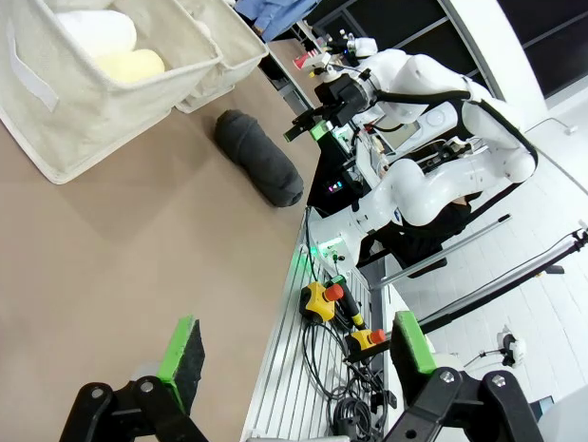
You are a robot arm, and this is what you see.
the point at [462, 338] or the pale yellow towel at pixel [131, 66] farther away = point at [462, 338]
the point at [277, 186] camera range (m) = 0.63
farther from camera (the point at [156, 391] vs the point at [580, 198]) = point at [580, 198]
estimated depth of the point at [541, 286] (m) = 1.96
